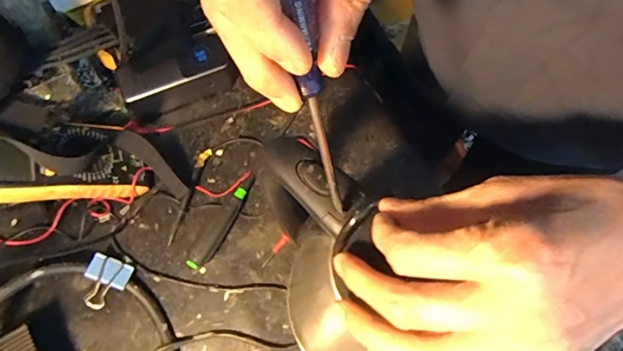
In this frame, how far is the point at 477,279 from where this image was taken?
0.183 metres

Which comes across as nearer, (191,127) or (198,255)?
(198,255)

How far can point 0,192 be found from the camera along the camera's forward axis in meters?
0.386

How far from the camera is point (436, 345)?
0.198 meters

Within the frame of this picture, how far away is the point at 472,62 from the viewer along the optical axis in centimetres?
37.9

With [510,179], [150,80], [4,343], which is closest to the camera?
[510,179]

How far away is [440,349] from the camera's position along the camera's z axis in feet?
0.645

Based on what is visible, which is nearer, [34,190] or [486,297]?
[486,297]

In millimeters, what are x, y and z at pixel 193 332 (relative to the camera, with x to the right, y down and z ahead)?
(-123, 162, 449)

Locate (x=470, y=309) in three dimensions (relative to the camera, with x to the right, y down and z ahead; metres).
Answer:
(0.066, 0.056, 0.186)

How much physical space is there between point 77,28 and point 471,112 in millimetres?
506

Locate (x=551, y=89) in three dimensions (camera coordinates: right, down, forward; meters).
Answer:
(0.177, -0.064, 0.327)

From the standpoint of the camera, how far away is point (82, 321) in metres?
0.456

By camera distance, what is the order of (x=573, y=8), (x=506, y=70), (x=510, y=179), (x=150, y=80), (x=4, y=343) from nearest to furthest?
(x=510, y=179)
(x=573, y=8)
(x=506, y=70)
(x=4, y=343)
(x=150, y=80)

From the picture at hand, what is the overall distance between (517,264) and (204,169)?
398mm

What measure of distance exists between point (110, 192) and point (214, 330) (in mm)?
184

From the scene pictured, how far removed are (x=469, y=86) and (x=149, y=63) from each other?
0.343 metres

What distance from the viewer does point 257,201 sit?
1.635 ft

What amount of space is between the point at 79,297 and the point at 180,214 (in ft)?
0.448

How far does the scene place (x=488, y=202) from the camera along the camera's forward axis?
0.216m

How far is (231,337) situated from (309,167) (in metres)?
0.250

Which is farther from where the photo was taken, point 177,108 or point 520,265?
point 177,108

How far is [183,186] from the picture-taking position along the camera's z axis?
47.8 cm
